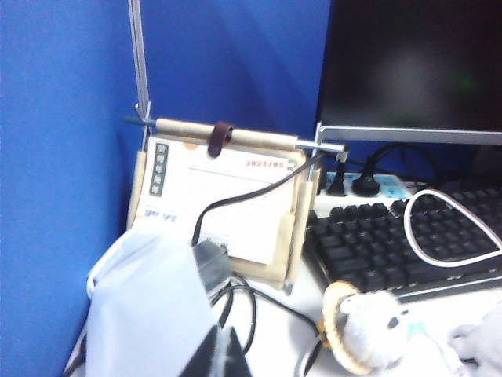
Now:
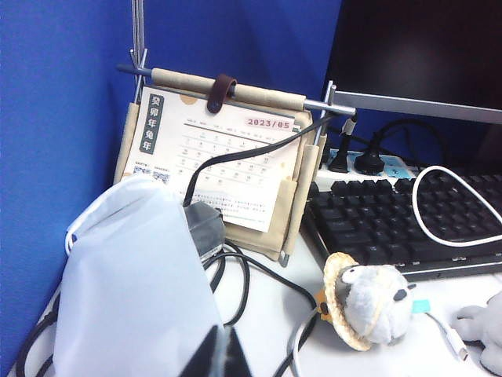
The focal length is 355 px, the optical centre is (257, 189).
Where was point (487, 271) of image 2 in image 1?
[482, 287]
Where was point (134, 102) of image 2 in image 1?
[141, 150]
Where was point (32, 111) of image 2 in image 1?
[54, 179]
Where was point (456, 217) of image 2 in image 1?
[450, 236]
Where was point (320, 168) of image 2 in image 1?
[318, 194]
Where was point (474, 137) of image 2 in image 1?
[466, 153]
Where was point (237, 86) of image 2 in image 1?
[234, 131]
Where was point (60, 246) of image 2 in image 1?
[83, 290]
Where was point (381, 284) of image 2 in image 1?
[375, 314]
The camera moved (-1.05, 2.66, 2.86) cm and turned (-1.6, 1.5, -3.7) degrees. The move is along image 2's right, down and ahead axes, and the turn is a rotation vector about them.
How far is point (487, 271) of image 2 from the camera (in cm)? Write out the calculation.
Same point in image 1: (482, 287)
Lens distortion: small
With the camera's turn undone = (482, 287) rotated by (1.6, -1.5, 3.7) degrees = (461, 289)
Disparity in x = 461 - 487 = -26 px
Pixels from centre = 461 - 257 = 204 px
Depth = (focal length · move right - pixels from centre · move ahead) / disparity = (355 · (-1.05) - 204 · 2.86) / (-26) = (-372.75 - 583.44) / (-26) = -956.19 / (-26) = 36.8 cm
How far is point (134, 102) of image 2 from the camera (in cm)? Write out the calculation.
Same point in image 1: (141, 150)
Lens distortion: small
With the camera's turn undone = (141, 150) rotated by (1.6, -1.5, 3.7) degrees = (133, 132)
Disparity in y = 132 - 102 = 30 px
Pixels from centre = 132 - 189 = -57 px
Depth = (focal length · move down - pixels from centre · move ahead) / disparity = (355 · 2.66 - (-57) · 2.86) / 30 = (944.3 - (-163.02)) / 30 = 1107.32 / 30 = 36.9 cm
